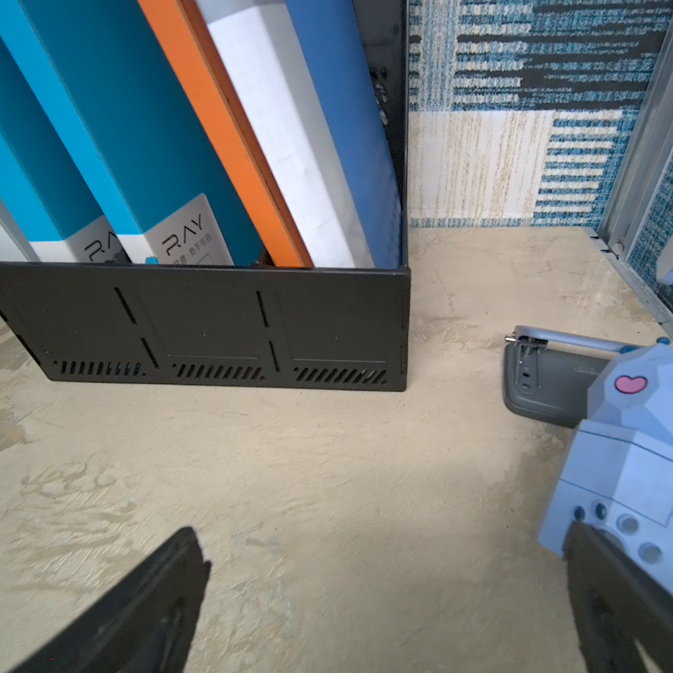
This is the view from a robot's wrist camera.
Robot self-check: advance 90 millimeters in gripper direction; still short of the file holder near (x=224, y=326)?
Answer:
yes
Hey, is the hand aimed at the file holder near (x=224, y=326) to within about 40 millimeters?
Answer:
no
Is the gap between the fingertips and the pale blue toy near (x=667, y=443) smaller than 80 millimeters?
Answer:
no
